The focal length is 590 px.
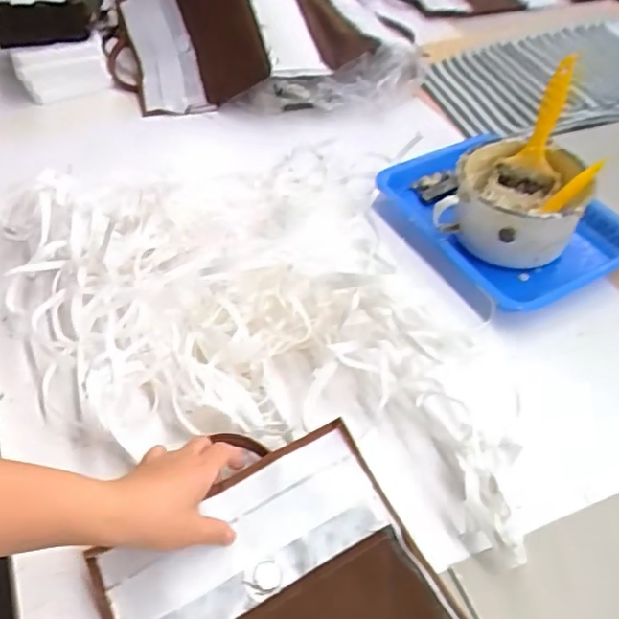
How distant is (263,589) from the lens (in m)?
0.442

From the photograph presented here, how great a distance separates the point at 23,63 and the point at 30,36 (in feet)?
0.137

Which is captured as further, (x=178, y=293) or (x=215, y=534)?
(x=178, y=293)

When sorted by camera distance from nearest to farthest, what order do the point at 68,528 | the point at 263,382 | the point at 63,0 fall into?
1. the point at 68,528
2. the point at 263,382
3. the point at 63,0

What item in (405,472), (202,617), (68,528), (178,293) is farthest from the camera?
(178,293)

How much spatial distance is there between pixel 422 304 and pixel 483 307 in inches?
5.01

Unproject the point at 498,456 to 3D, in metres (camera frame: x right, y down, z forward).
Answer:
(0.157, 0.122, 0.488)

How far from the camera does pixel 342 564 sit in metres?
0.456

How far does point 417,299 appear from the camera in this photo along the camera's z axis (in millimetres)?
575

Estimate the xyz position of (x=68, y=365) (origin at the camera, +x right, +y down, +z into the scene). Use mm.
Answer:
(-236, 55, 576)

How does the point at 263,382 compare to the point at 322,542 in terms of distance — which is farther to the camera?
the point at 263,382

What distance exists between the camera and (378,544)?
18.39 inches

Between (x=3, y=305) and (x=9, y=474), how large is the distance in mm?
343

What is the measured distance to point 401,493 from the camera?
50.7 centimetres

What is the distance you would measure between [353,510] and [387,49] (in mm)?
700

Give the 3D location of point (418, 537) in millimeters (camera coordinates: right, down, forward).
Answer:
(89, 186, 482)

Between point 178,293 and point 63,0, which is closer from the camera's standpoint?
point 178,293

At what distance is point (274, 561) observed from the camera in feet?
1.496

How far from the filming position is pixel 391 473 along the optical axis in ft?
1.706

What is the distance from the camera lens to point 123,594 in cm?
43.4

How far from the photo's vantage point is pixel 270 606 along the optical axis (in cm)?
43.5

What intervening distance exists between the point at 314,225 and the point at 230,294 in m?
0.125

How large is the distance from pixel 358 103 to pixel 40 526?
73.7 centimetres
